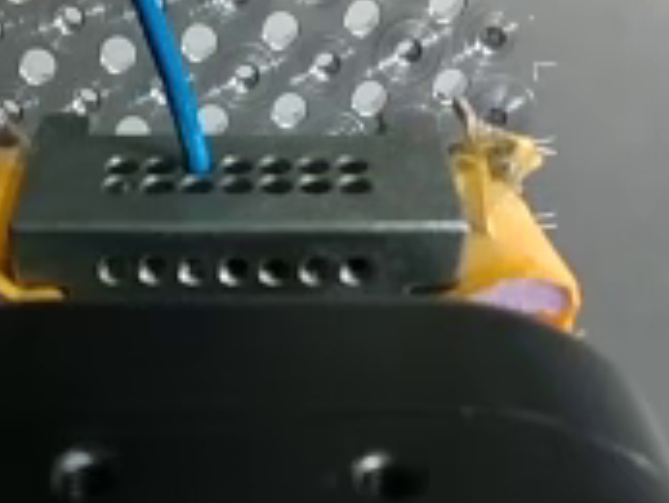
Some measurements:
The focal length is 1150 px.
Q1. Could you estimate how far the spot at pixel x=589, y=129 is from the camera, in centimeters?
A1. 30.7 centimeters

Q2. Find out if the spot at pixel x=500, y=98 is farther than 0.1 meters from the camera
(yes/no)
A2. Yes

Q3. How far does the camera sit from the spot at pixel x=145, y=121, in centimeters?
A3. 29.3 centimeters

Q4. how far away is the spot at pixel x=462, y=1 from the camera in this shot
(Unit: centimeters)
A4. 29.1 centimeters

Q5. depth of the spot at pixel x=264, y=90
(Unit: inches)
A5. 11.5 inches

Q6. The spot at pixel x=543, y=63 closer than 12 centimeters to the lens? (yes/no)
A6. No

